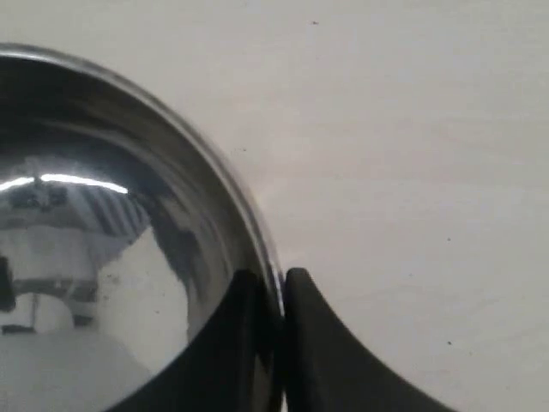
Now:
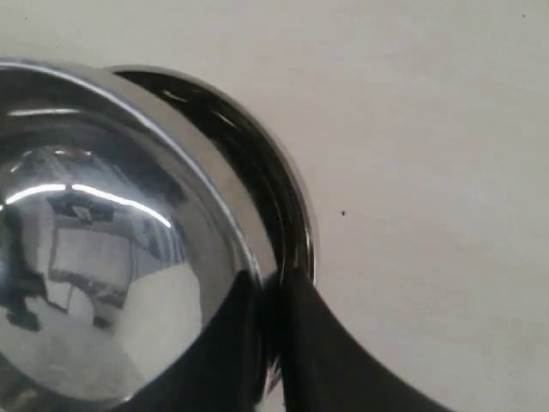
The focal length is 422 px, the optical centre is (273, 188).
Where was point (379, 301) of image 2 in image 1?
out of view
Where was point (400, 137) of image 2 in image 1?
out of view
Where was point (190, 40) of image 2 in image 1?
out of view
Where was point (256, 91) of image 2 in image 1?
out of view
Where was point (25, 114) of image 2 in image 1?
out of view
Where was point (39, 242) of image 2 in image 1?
out of view
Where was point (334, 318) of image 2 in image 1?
on the gripper
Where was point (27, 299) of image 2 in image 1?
out of view
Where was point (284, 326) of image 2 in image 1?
on the gripper
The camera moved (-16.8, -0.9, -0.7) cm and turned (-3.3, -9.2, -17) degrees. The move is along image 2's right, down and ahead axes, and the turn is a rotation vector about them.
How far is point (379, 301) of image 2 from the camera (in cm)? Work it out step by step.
Same point in image 1: out of view, so can't triangulate
Depth by eye ≈ 19.9 cm
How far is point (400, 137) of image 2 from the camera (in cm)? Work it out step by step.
Same point in image 1: out of view, so can't triangulate
Depth by eye ≈ 19.5 cm
